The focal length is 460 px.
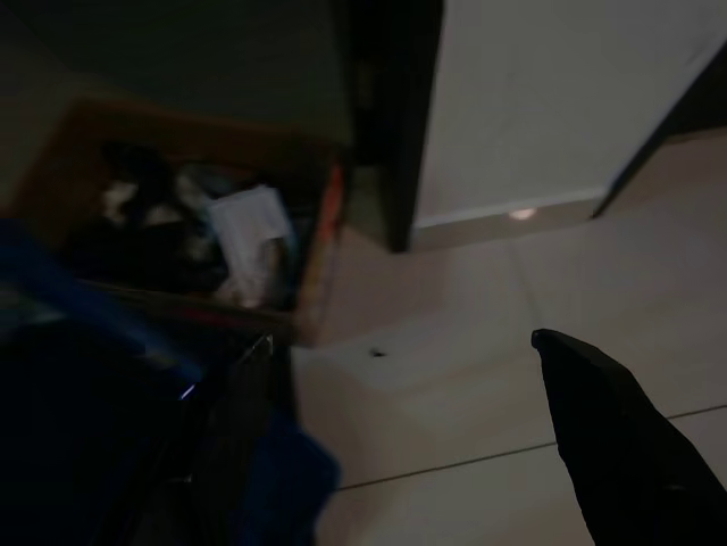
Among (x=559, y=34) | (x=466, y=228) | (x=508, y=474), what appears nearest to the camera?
(x=559, y=34)

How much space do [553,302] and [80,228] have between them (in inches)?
32.00

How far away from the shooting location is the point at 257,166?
751 millimetres

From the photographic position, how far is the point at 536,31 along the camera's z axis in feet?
1.483

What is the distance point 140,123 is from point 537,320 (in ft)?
2.387

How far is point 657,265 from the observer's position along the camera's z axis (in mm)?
791

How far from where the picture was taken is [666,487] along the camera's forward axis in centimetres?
6.4

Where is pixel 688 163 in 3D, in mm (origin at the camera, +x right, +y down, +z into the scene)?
(621, -195, 851)

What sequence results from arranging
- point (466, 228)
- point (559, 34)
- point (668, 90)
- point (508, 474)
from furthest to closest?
point (466, 228)
point (508, 474)
point (668, 90)
point (559, 34)

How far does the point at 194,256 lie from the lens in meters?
0.689

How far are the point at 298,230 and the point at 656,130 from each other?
53.3 cm

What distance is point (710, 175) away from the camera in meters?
0.840

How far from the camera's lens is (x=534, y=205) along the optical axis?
75.4cm

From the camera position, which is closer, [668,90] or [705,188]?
[668,90]

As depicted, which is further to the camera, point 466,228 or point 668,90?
point 466,228

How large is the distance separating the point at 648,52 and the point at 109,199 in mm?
821

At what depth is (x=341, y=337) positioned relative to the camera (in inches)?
29.29

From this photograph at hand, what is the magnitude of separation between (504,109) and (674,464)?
20.96 inches

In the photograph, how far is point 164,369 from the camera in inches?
11.78

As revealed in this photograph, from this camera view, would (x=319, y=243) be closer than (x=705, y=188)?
Yes

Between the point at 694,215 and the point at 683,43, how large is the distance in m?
0.432

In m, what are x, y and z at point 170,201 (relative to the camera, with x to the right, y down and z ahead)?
(-0.295, -0.101, 0.708)

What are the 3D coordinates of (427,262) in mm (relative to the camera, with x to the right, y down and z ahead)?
(118, -8, 799)
